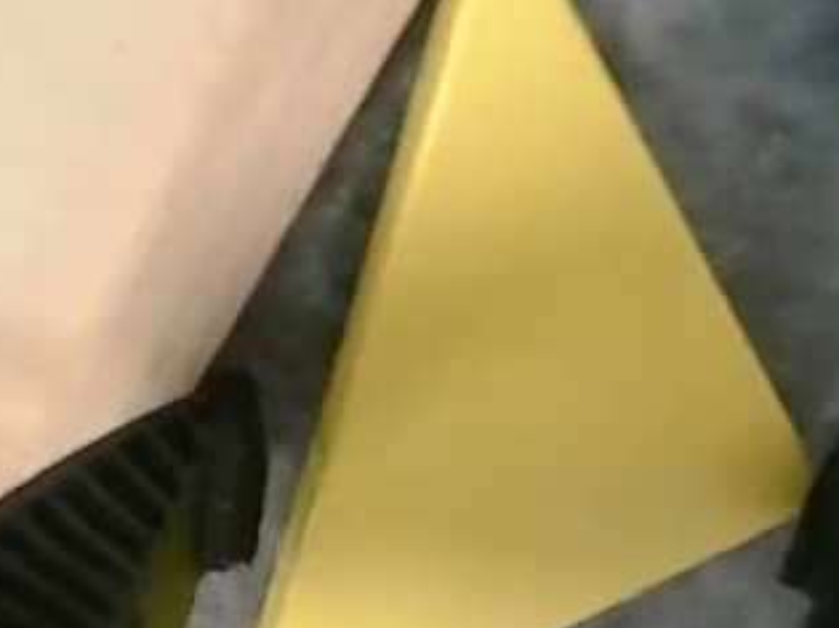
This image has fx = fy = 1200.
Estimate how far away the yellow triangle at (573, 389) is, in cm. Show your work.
Real size: about 4.7 cm
Edge pixels: (346, 324), (804, 456)
Size in pixels = sqrt((804 - 346)^2 + (456 - 324)^2) = 477 px
Depth = focal length * real size / size in pixels = 1200 * 4.7 / 477 = 11.8 cm
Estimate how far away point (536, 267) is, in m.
0.107
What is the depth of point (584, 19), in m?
0.106
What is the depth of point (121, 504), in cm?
10.0
